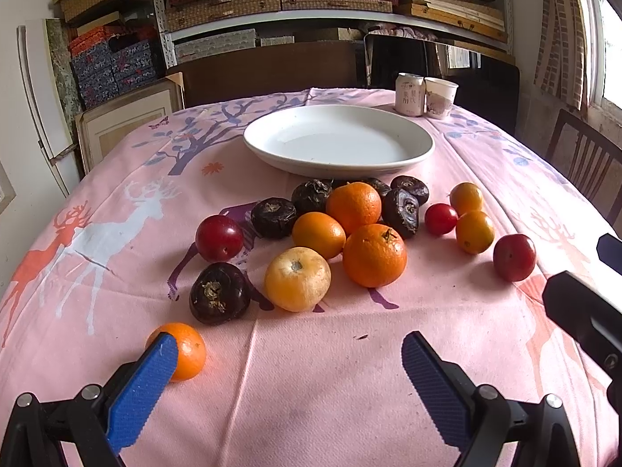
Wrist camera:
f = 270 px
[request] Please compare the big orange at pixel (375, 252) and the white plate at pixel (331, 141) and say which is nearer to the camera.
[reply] big orange
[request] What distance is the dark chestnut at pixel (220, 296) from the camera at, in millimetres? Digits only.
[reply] 174
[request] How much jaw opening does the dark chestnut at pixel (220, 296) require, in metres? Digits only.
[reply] 0.041
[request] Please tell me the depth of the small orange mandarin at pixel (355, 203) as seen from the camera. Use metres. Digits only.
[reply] 0.203
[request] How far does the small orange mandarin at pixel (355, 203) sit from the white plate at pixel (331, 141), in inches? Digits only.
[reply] 8.2
